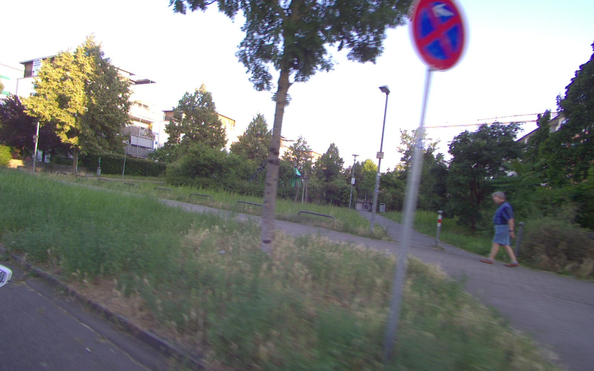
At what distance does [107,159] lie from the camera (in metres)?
37.2

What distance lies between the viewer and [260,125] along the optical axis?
148 ft

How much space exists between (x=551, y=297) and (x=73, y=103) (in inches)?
1100

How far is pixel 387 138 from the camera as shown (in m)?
9.42

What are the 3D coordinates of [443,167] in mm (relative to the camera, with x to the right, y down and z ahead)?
(6554, -1144, 13804)

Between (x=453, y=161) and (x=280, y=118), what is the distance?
11667 millimetres

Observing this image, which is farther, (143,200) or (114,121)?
(114,121)

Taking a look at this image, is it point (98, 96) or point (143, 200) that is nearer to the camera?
point (143, 200)

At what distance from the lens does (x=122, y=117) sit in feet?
79.8

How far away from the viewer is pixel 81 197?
327 inches

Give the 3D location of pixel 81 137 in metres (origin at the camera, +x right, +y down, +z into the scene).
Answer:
(-17.22, -4.34, 24.28)

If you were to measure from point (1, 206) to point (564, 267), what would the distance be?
12184 mm

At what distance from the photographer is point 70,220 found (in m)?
5.53

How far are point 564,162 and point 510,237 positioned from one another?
64.8 ft

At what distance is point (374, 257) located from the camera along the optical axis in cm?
627

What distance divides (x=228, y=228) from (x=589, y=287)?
25.1 feet

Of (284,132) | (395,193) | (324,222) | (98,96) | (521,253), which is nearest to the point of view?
(284,132)

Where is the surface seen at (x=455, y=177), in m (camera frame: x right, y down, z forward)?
(6.50, -0.63, 12.61)

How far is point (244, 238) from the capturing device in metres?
6.26

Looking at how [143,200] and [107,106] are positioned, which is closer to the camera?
[143,200]

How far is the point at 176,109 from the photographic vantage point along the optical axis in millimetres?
33885

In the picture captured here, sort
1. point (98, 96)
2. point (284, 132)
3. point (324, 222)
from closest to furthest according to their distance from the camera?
point (284, 132), point (324, 222), point (98, 96)

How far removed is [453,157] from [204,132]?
26.5 meters
